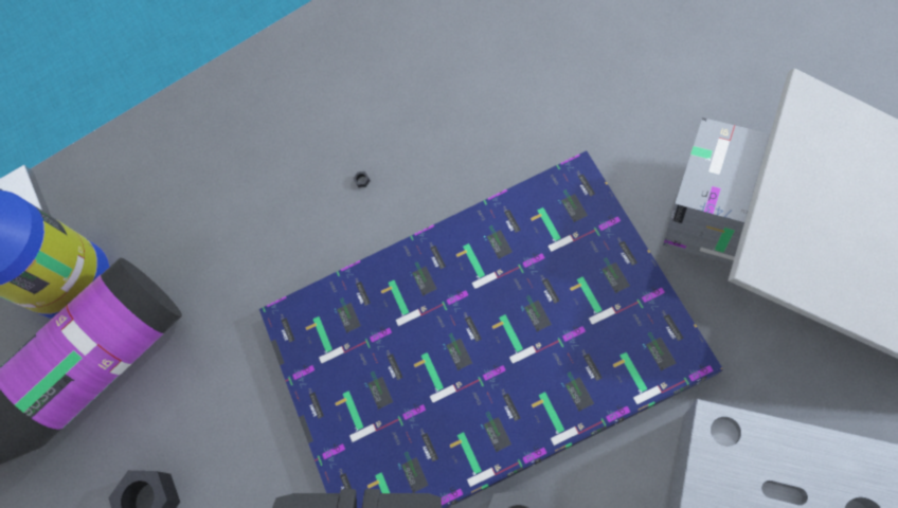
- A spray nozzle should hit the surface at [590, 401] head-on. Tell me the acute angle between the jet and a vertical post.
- 0°
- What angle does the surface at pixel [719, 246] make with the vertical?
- 0°
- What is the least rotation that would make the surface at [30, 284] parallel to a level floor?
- 90°
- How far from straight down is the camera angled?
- 23°
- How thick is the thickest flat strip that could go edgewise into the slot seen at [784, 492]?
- 0.8 cm
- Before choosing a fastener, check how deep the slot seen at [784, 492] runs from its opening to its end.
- 1.0 cm
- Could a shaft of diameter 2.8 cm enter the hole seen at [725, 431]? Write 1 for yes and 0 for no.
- 0
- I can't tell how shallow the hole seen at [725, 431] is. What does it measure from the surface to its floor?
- 0.8 cm
